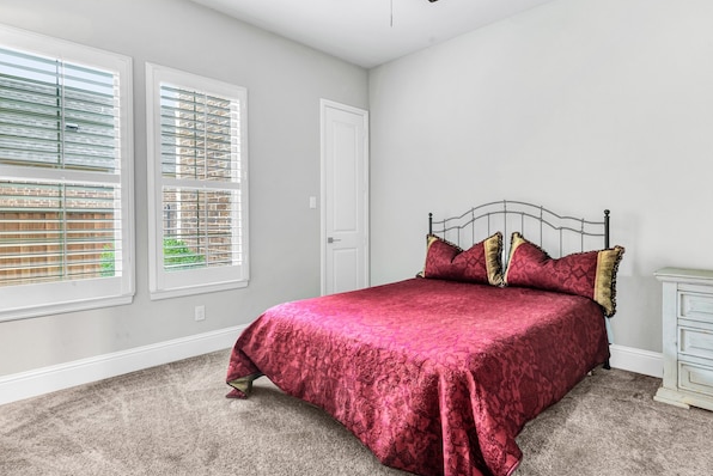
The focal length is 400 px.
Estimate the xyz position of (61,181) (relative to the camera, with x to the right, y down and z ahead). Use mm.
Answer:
(-1888, -365, 2569)

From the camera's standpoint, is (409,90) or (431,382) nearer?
(431,382)

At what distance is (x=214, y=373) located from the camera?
2.86m

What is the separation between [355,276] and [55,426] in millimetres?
2916

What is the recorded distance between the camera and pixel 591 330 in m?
2.43

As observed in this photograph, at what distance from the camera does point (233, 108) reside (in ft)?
11.3

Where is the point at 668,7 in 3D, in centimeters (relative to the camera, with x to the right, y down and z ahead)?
(209, -154, 263)

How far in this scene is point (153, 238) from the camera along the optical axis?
298cm

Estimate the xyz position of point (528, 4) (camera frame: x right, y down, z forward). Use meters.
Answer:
(1.38, -1.89, 3.18)

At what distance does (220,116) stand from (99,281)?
1.57 meters

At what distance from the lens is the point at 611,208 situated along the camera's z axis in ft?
9.51

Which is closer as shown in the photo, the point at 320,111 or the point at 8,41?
the point at 8,41

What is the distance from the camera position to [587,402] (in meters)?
2.33

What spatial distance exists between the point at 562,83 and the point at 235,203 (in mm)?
2851

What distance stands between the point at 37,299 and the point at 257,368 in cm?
145

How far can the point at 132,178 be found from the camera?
287 centimetres

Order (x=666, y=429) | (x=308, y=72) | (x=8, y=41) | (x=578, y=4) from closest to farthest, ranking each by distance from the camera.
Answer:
(x=666, y=429) → (x=8, y=41) → (x=578, y=4) → (x=308, y=72)

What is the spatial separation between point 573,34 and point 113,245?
3.76m

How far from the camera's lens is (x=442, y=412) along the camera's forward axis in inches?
58.3

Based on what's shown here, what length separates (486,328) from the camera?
6.25ft

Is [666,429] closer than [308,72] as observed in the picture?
Yes

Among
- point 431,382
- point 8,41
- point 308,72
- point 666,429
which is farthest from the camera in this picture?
point 308,72

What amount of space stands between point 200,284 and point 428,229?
2.18 metres
